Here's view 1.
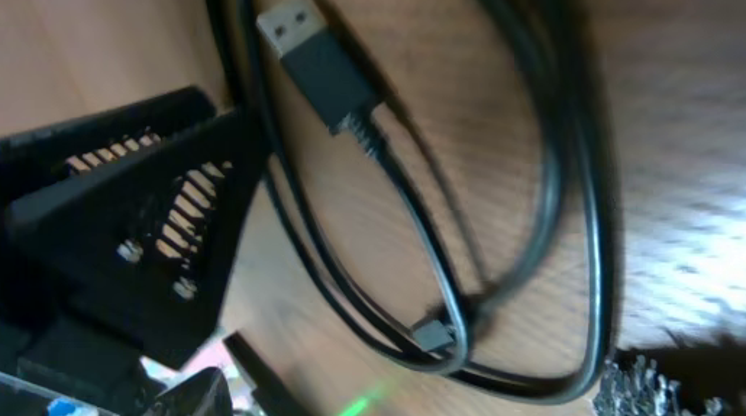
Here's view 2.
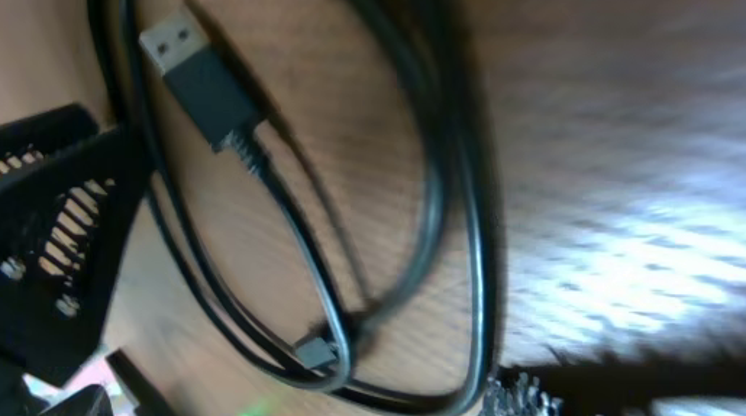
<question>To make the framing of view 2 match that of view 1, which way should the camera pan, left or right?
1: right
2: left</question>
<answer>2</answer>
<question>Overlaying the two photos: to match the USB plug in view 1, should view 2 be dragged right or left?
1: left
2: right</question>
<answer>2</answer>
